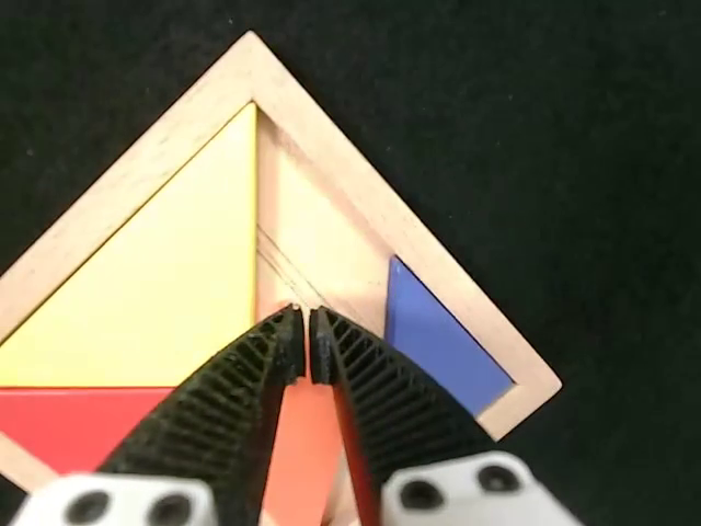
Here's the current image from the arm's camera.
Prompt: The spot at pixel <94, 119> is how far from the spot at pixel <455, 109>, in centimeters?
Response: 8.6 cm

Prompt: The spot at pixel <47, 366> is how far from the spot at pixel <32, 481>, in centimeters?
Response: 3.6 cm

Prompt: The spot at pixel <552, 378> is how far from the spot at pixel <507, 312>, in centimeters?
Response: 2.3 cm

Prompt: camera to the spot at pixel <47, 366> distance pls
(Unit: centimeters)
Response: 12.8 cm

Prompt: Along the viewing direction, how far away is the spot at pixel <455, 109>, in centimeters?
Response: 12.4 cm

Prompt: I'd like the distance from the camera to the spot at pixel <552, 378>. (Unit: centimeters)
Response: 14.0 cm

